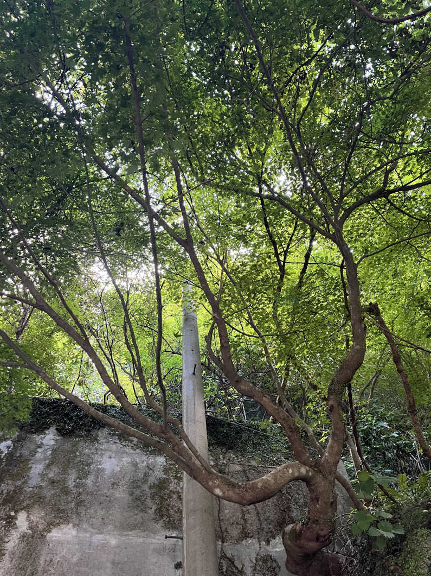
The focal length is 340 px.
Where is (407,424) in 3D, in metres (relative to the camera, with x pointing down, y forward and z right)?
(2.39, 6.01, 3.35)

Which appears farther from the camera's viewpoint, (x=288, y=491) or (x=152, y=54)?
(x=288, y=491)

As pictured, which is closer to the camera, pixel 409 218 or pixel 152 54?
pixel 152 54

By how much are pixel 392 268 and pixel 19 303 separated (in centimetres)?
728

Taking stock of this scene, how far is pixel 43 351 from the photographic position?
711 centimetres

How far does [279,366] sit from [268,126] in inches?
127

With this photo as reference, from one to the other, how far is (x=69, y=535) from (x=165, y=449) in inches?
101

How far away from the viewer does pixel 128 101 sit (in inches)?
91.4

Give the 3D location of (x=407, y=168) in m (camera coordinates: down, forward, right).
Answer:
(-1.82, 5.26, 2.94)

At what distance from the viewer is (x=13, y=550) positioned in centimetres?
391

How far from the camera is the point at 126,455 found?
4.88m

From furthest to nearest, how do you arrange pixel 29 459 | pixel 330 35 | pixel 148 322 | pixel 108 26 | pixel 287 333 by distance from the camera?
1. pixel 148 322
2. pixel 29 459
3. pixel 287 333
4. pixel 330 35
5. pixel 108 26

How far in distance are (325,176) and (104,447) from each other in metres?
4.68

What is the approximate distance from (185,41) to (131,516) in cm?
541

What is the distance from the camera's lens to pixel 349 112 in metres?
3.67

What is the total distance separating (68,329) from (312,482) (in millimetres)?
2537

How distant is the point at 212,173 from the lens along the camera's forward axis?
386cm

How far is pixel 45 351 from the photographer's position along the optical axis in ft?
23.5

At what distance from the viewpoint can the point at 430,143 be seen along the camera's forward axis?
12.9ft

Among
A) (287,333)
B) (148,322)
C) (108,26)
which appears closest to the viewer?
(108,26)

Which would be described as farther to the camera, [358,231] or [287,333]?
[358,231]

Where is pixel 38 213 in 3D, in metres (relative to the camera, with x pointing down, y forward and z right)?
(-0.85, 3.96, -2.03)

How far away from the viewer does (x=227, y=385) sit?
6.83 m
